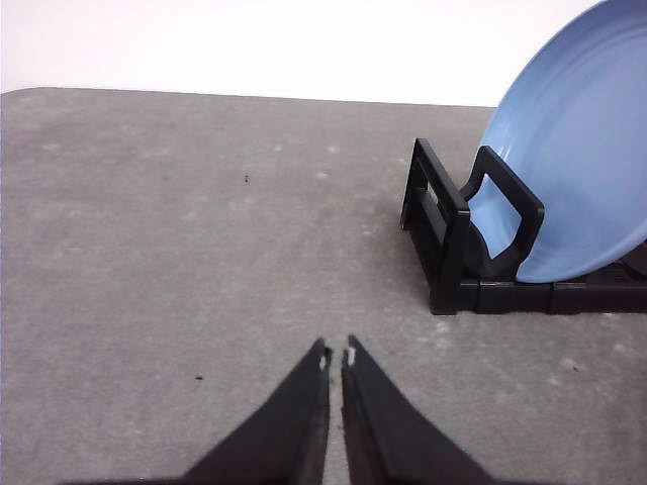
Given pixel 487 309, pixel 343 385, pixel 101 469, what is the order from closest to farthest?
pixel 343 385, pixel 101 469, pixel 487 309

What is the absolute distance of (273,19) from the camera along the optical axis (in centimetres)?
64.1

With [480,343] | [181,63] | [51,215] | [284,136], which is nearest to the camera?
[480,343]

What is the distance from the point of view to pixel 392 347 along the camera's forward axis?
28.4cm

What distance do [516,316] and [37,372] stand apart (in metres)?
0.29

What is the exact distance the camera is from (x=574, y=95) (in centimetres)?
35.0

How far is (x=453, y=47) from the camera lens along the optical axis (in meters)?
0.67

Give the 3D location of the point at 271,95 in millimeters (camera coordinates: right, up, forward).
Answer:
(-99, 223, 701)

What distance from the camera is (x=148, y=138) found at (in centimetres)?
53.3

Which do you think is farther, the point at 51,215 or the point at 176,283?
the point at 51,215

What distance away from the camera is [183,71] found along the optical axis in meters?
0.68

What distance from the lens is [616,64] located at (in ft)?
1.04

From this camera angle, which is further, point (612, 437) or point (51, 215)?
point (51, 215)

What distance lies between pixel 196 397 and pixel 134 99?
0.54 m

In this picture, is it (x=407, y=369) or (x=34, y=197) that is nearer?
(x=407, y=369)

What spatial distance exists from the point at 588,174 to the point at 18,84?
75.6cm

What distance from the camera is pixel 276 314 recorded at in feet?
0.98

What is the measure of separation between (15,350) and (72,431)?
7.4 cm

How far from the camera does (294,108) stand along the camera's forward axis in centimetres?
66.8

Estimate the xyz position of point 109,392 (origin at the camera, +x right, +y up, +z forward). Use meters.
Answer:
(-0.119, -0.079, 0.242)

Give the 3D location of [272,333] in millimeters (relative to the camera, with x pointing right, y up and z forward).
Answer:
(-40, -57, 285)

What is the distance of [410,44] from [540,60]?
1.116 feet

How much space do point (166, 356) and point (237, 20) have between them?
1.740 feet
